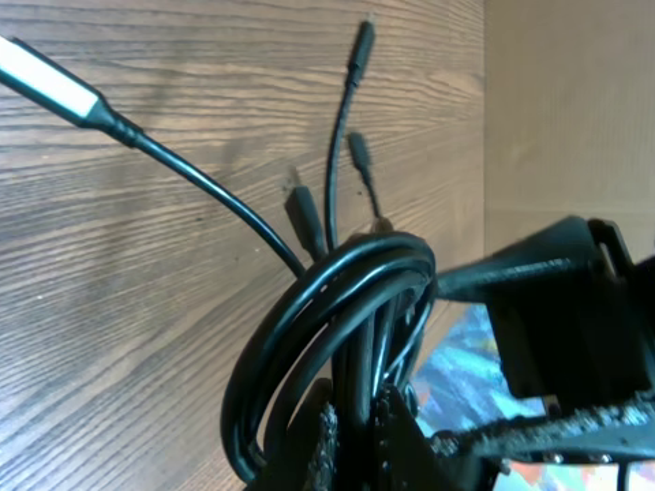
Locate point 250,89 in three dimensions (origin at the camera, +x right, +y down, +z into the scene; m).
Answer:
(-0.058, -0.119, 0.343)

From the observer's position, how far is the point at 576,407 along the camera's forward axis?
18.8cm

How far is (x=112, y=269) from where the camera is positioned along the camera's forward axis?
0.271 meters

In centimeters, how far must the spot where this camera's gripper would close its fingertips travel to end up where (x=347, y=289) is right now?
2.6

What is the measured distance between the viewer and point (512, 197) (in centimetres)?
82.9

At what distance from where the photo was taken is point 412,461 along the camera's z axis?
0.196 ft

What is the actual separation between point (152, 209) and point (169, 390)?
0.125 m

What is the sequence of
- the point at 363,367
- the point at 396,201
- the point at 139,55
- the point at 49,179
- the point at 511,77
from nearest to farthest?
the point at 363,367 < the point at 49,179 < the point at 139,55 < the point at 396,201 < the point at 511,77

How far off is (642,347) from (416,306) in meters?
0.126

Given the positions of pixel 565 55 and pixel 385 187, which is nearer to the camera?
pixel 385 187

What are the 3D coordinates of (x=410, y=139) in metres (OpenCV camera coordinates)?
(0.108, -0.137, 0.570)

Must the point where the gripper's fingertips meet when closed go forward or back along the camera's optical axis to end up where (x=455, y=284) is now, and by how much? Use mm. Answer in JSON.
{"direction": "forward", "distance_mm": 71}

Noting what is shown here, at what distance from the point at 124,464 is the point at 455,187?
1.967ft

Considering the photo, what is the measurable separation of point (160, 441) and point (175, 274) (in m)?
0.114

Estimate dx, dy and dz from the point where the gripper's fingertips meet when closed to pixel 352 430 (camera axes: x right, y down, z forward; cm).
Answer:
(-0.2, 0.0, -1.5)

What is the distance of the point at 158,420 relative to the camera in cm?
30.7

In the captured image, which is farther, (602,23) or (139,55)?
(602,23)

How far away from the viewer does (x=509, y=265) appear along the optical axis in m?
0.170

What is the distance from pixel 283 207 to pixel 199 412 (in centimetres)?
17.4

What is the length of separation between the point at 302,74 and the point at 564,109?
56.1cm

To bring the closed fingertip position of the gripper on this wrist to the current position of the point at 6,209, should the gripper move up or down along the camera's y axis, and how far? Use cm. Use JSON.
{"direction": "up", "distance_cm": 5.1}

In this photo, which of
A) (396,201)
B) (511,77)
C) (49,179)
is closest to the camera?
(49,179)

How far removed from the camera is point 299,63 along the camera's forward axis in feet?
1.262

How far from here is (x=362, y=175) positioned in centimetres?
48.5

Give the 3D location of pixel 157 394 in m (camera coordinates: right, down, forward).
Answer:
(-0.113, 0.100, 0.304)

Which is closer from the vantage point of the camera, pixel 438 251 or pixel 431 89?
pixel 431 89

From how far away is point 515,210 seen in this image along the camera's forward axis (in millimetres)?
833
